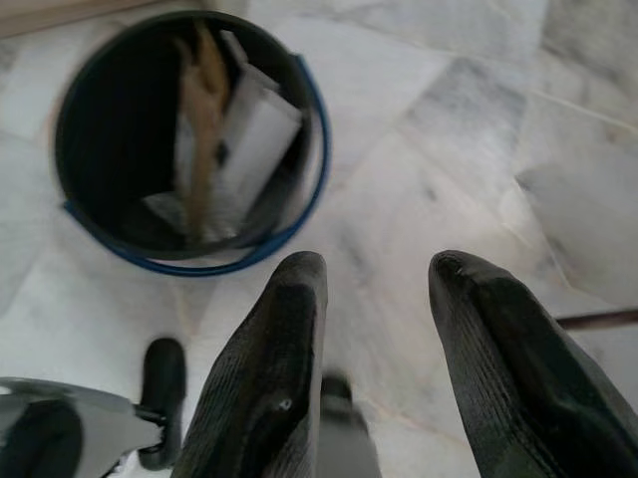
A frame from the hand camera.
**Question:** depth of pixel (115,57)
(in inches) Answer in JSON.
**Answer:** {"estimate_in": 19}

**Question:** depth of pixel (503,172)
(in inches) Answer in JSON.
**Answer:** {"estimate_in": 28}

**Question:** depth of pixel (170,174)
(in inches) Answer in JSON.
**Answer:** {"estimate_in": 24}

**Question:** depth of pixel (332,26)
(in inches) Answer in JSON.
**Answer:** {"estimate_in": 29}

